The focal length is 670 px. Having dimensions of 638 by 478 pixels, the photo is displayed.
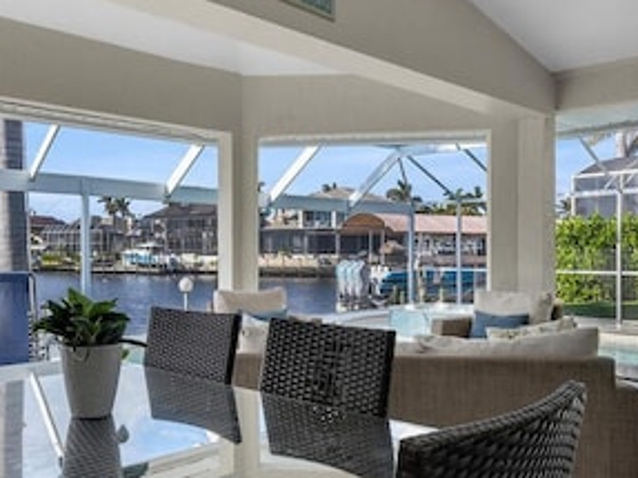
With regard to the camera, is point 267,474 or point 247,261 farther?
point 247,261

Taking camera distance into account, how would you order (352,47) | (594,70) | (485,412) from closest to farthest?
(485,412) → (352,47) → (594,70)

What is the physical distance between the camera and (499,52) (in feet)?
16.2

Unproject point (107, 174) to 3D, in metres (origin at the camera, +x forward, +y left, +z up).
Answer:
(6.24, 2.01, 0.60)

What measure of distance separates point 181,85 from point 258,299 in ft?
6.05

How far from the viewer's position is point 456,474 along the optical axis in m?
0.79

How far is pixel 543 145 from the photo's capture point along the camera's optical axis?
221 inches

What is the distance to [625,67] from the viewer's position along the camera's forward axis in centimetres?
522

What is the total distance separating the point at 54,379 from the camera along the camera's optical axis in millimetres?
2710

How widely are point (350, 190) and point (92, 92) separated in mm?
4060

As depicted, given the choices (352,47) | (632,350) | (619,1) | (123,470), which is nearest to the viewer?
(123,470)

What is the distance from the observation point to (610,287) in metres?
9.42

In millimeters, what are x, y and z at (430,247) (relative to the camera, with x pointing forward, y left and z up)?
(8027, -1290, -118)

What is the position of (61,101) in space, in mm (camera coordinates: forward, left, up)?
(4603, 1808, 955)

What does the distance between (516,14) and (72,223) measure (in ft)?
13.3

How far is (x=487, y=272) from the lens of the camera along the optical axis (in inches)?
227

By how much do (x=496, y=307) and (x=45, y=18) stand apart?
3.83 m

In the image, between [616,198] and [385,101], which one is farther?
[616,198]

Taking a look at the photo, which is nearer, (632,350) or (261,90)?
(261,90)

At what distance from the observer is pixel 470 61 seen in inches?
181

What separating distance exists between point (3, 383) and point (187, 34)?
3.20 meters

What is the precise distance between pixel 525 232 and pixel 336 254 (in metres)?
2.41

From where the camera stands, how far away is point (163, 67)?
17.4ft
